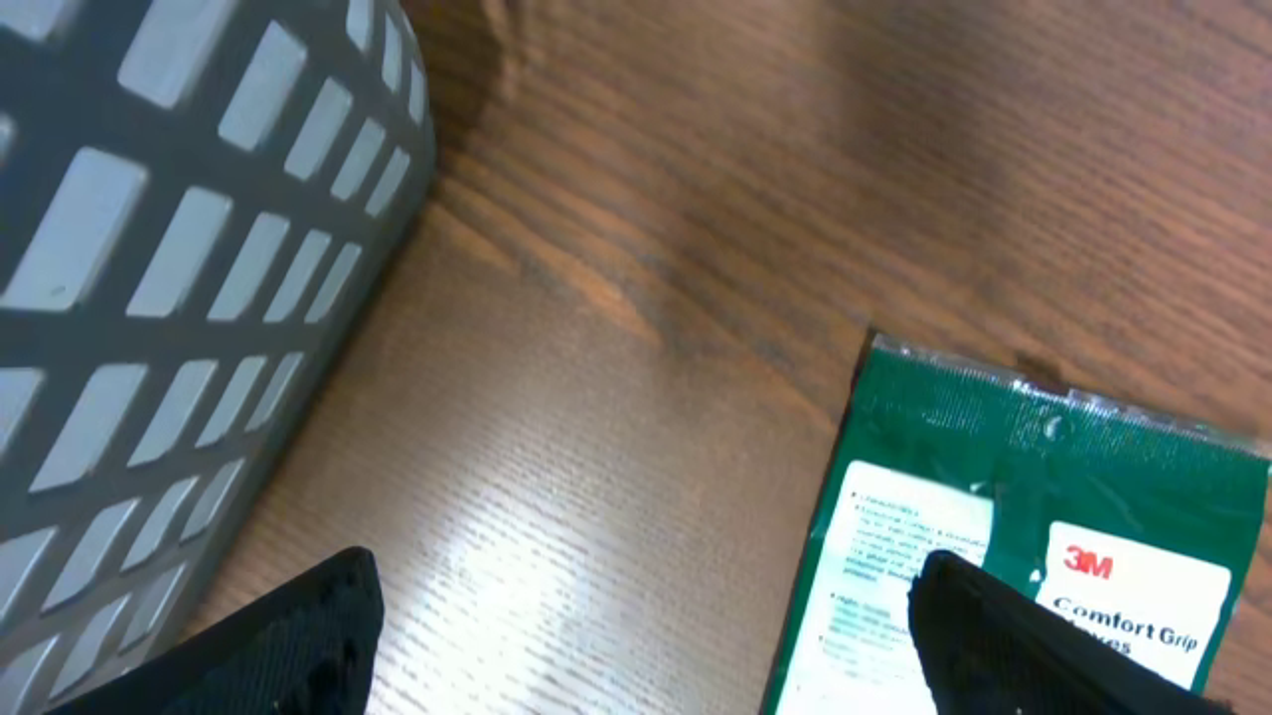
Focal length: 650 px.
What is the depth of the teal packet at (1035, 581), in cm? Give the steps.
Real span ≈ 13.5 cm
Opposite edges: (813, 521), (1222, 633)
Span in pixels = √((1222 − 813)² + (633 − 521)²) = 424 px
Distance = focal length × real span / span in pixels = 650 × 13.5 / 424 = 20.7 cm
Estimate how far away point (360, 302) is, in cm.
23.0
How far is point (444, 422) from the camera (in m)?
0.238
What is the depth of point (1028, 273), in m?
0.232
